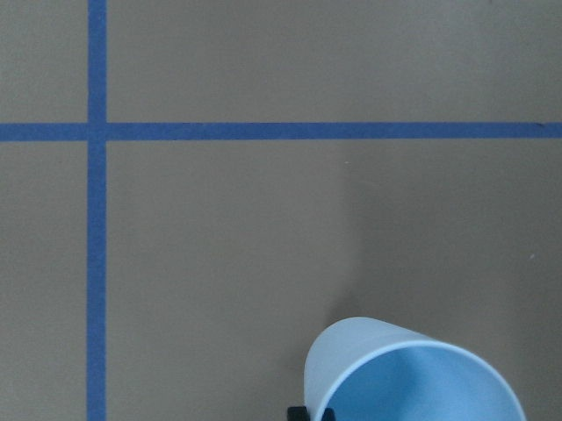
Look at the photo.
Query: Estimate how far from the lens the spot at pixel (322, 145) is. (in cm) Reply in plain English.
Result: Its depth is about 24.2 centimeters.
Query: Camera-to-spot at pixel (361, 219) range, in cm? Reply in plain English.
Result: 24.3 centimeters.
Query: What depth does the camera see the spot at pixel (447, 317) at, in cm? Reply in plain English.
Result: It's 24.7 centimeters away.
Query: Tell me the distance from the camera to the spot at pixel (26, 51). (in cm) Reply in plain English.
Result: It's 22.3 centimeters away.
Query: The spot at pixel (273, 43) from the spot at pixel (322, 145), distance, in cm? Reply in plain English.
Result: Estimated: 6.7 centimeters.
